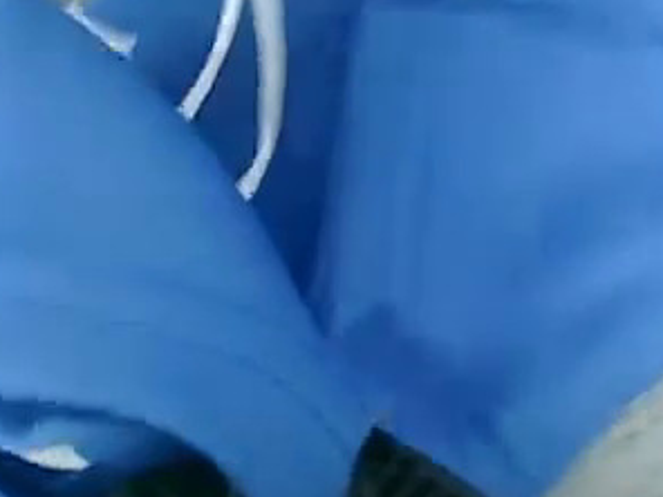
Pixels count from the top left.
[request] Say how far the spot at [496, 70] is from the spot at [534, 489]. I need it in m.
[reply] 0.081
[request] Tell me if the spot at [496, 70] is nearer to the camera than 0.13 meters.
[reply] nope
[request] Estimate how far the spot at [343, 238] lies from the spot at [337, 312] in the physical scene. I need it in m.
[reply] 0.014
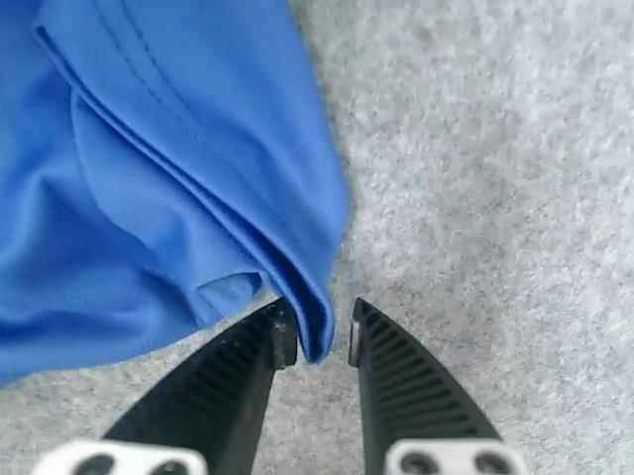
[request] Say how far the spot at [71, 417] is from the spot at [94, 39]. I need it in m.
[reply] 0.131
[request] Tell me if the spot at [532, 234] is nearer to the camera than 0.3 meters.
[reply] yep
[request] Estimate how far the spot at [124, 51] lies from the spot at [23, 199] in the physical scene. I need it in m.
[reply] 0.050
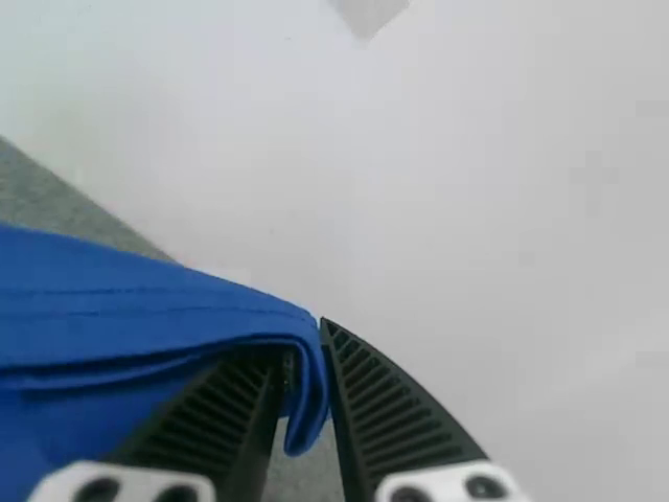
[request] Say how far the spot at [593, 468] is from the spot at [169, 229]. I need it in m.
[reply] 0.572
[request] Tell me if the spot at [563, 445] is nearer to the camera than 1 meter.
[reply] yep
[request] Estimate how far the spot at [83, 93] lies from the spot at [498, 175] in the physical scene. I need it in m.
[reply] 0.436
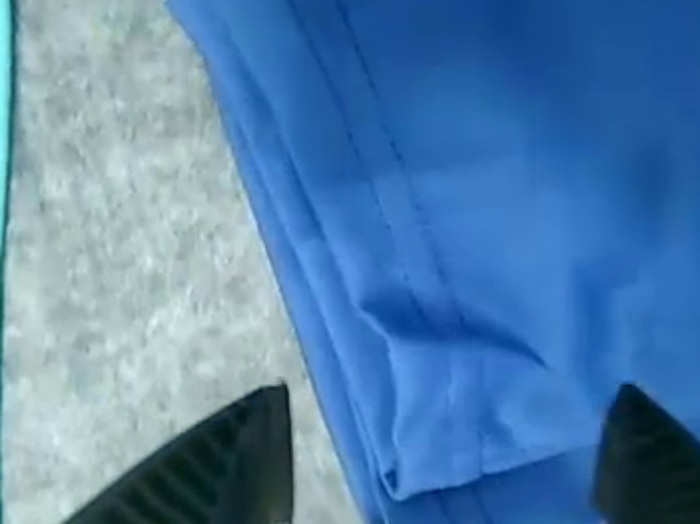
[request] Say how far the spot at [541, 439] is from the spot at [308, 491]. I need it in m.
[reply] 0.046
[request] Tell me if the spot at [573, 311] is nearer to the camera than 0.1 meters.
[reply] nope
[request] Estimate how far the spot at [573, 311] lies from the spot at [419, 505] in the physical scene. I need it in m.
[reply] 0.046
